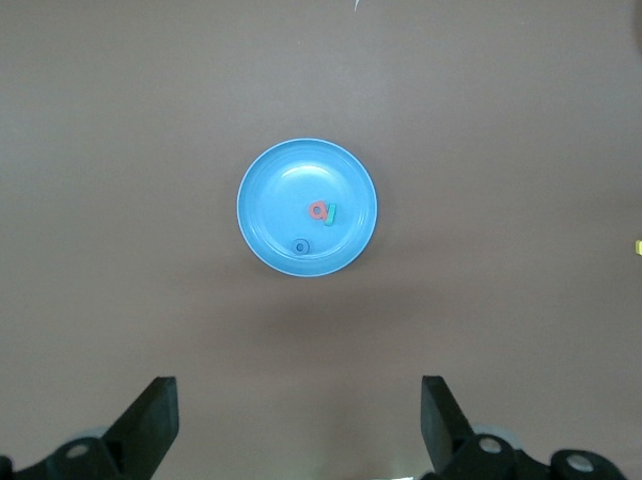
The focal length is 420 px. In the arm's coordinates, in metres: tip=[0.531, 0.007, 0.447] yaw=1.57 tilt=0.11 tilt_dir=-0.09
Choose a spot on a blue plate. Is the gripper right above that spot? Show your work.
Blue plate: at (308, 207)
Spot straight below the gripper: (322, 210)
Error right in the picture ≈ -0.021 m
Error up in the picture ≈ 0.005 m
Picture right, in the arm's axes = (cos(yaw), sin(yaw)) = (cos(1.57), sin(1.57)) = (0.001, 1.000)
Picture up, in the arm's axes = (-sin(yaw), cos(yaw)) = (-1.000, 0.001)
Move = error right × picture right + error up × picture up = -0.021 × (0.001, 1.000) + 0.005 × (-1.000, 0.001) = (-0.005, -0.021) m
Goal = tip + move = (0.531, 0.007) + (-0.005, -0.021) = (0.526, -0.014) m
Length of the move = √((-0.005)² + (-0.021)²) = 0.022 m
Lined up (within 0.02 m)? 0.022 ≥ 0.02, so no
